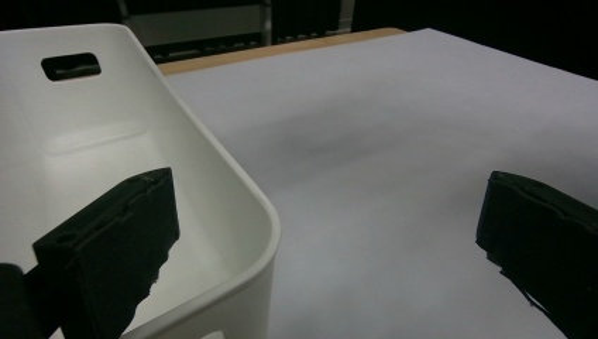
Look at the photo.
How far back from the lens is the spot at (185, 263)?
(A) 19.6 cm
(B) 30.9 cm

A

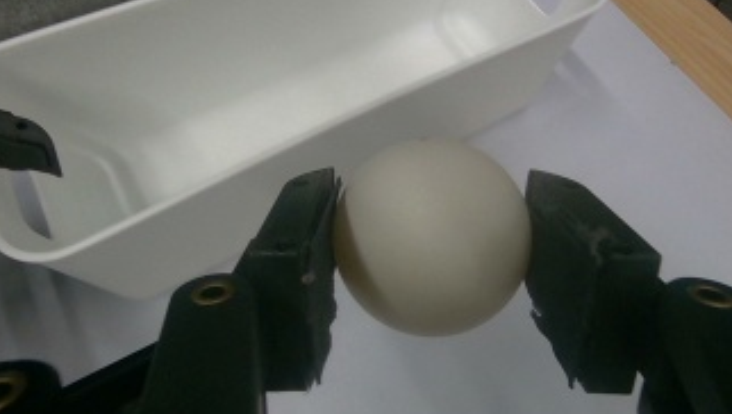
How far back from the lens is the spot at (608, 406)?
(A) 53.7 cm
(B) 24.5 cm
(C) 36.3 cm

B

